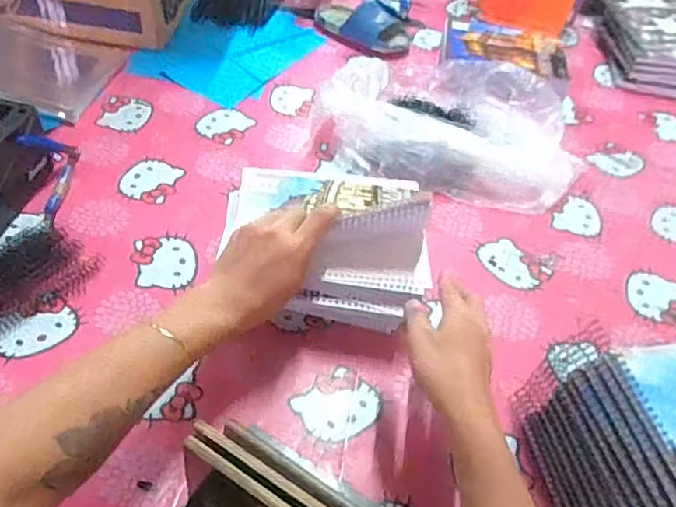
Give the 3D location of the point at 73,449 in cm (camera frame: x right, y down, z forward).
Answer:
(-16.9, 12.6, 34.8)

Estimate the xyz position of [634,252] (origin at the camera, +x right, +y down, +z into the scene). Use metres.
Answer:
(0.378, 0.001, 0.774)

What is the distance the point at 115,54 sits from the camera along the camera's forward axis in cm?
92.9

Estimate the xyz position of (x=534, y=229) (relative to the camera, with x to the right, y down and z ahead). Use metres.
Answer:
(0.254, -0.029, 0.778)

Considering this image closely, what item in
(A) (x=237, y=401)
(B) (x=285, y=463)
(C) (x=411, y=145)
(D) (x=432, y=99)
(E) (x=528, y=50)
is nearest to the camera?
(B) (x=285, y=463)

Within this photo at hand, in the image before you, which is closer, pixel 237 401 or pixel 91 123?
pixel 237 401

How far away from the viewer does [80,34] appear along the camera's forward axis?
37.15 inches

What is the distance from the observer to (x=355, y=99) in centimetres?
78.9

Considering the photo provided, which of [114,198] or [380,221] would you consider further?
[114,198]

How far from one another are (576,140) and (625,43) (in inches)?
10.32

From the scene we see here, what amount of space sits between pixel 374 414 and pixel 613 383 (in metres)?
0.210

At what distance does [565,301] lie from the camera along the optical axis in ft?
2.265

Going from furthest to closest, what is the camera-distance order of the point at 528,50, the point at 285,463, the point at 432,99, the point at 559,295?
the point at 528,50 → the point at 432,99 → the point at 559,295 → the point at 285,463

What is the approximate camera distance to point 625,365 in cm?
44.5

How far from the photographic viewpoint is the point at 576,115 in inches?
38.53

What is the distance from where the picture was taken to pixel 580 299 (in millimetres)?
696

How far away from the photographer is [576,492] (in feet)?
1.583

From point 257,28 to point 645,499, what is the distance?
926 mm

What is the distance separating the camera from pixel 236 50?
990mm

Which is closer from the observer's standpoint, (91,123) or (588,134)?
(91,123)

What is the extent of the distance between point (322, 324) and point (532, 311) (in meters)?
0.244

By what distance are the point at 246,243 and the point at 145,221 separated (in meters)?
0.253

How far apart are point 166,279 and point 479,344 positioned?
352 mm
